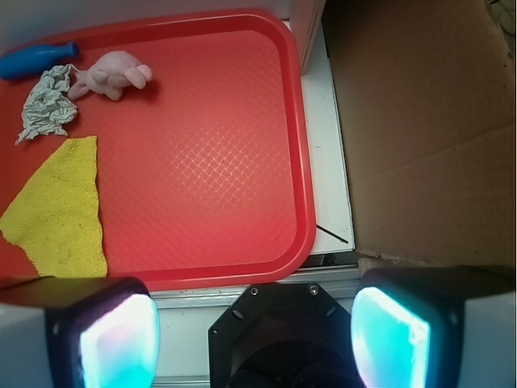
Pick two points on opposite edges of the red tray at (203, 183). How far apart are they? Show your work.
Actual size ≈ 23.2 cm
Opposite edges: (98, 165), (305, 137)
Size in the image = √((305 - 98)² + (165 - 137)²) = 209 px
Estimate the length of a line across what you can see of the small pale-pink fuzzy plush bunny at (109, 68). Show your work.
Actual size ≈ 4.8 cm
Opposite edges: (109, 52), (109, 98)
Size in the image = 98 - 52 = 46 px
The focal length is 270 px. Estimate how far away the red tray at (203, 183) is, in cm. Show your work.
Distance = focal length × actual size / size in the image = 270 × 23.2 / 209 = 30.0 cm
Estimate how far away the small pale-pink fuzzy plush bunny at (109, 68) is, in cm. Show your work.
Distance = focal length × actual size / size in the image = 270 × 4.8 / 46 = 28.2 cm
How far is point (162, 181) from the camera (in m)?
0.292
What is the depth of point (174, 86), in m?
0.302
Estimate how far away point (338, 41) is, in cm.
26.6
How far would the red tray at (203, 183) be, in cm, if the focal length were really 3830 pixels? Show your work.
Distance = focal length × actual size / size in the image = 3830 × 23.2 / 209 = 425.1 cm
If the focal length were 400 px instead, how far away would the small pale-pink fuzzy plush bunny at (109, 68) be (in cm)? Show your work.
Distance = focal length × actual size / size in the image = 400 × 4.8 / 46 = 41.7 cm
